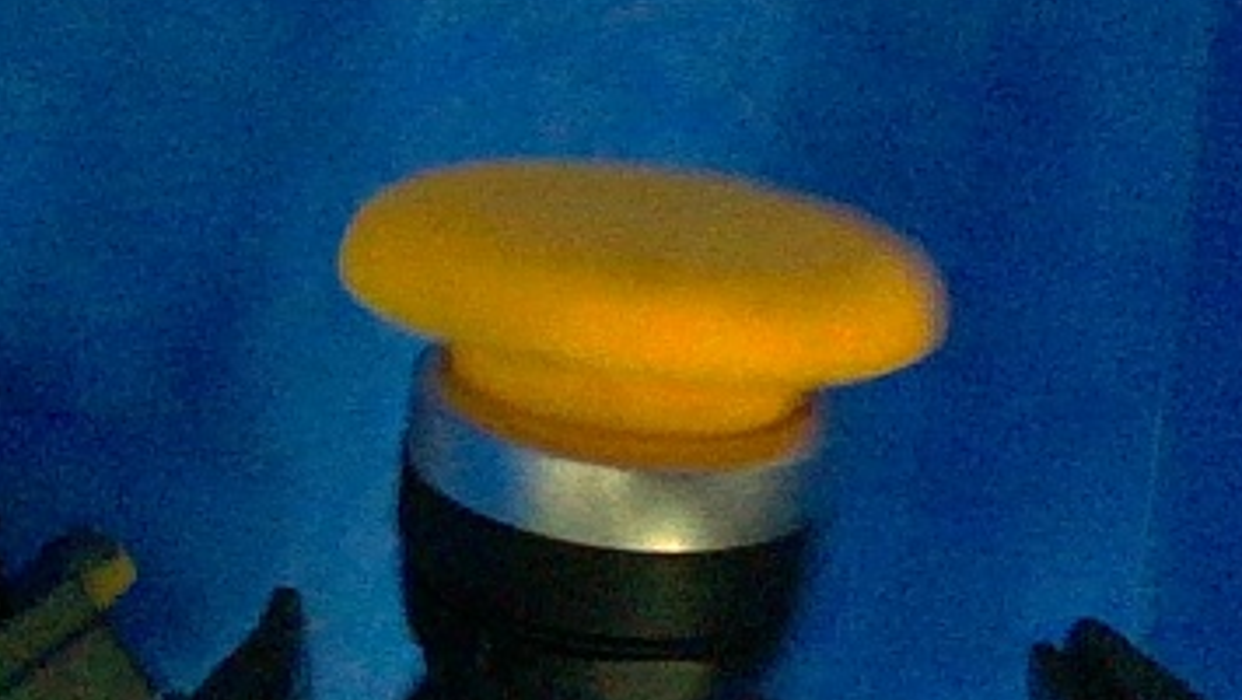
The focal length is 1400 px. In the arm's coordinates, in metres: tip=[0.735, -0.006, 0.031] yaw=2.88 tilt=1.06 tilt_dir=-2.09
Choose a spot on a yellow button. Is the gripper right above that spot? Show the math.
Yellow button: pixel (641, 407)
Spot straight below the gripper: (664, 664)
Gap right in the image ≈ -0.009 m
Gap up in the image ≈ 0.012 m
Image right, in the arm's axes = (cos(yaw), sin(yaw)) = (cos(2.88), sin(2.88)) = (-0.966, 0.259)
Image up, in the arm's axes = (-sin(yaw), cos(yaw)) = (-0.259, -0.966)
Move = gap right * image right + gap up * image up = -0.009 * (-0.966, 0.259) + 0.012 * (-0.259, -0.966) = (0.006, -0.014) m
Target = tip + move = (0.735, -0.006) + (0.006, -0.014) = (0.741, -0.020) m
Length of the move = sqrt(0.006^2 + (-0.014)^2) = 0.015 m
Lined up (within 0.02 m)? 0.015 < 0.02, so yes
